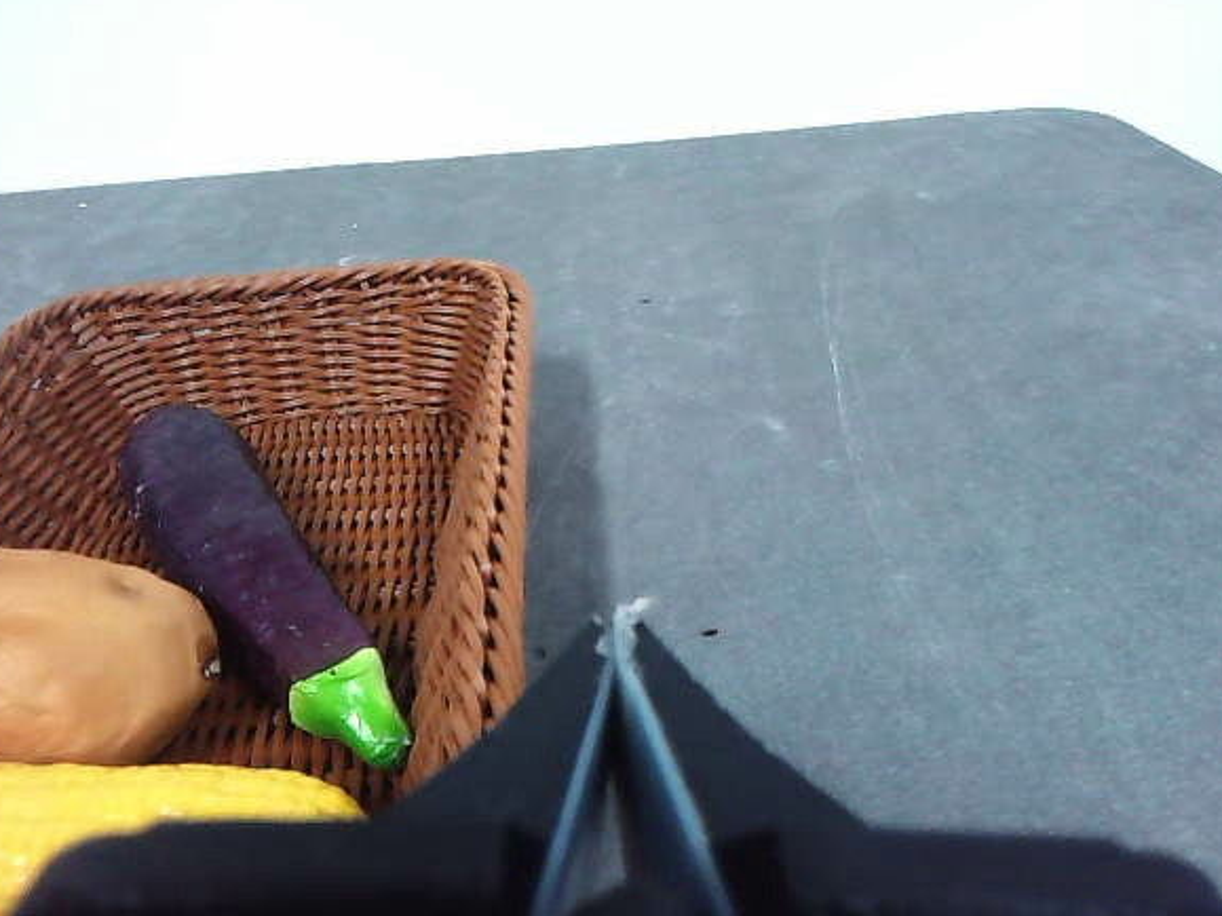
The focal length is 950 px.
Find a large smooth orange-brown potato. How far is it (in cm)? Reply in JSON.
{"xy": [72, 655], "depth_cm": 21.2}
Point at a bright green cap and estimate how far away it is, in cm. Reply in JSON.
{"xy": [345, 701], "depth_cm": 23.6}
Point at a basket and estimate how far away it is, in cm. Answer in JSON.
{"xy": [372, 380], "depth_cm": 38.8}
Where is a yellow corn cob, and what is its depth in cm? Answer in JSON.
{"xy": [7, 817], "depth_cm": 18.8}
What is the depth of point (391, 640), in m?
0.285
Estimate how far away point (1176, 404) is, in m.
0.384
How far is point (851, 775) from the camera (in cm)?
25.0
